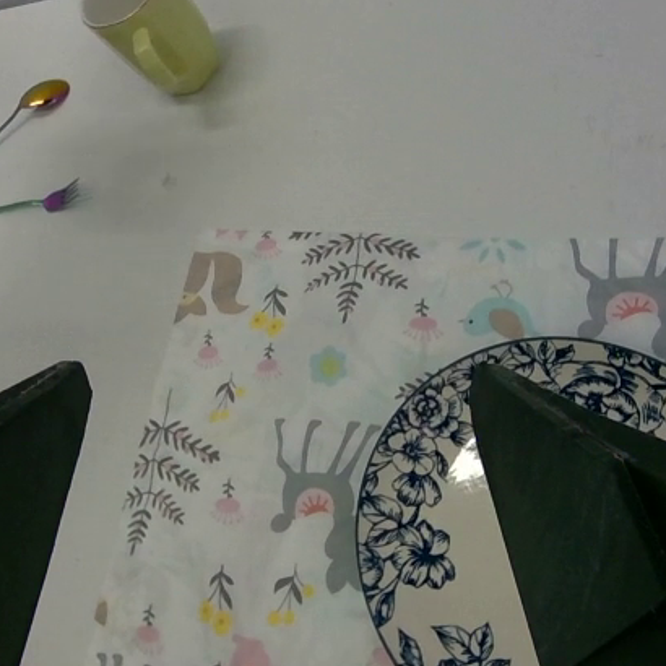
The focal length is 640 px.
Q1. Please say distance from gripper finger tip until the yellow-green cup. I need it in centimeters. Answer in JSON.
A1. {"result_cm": 43.1}

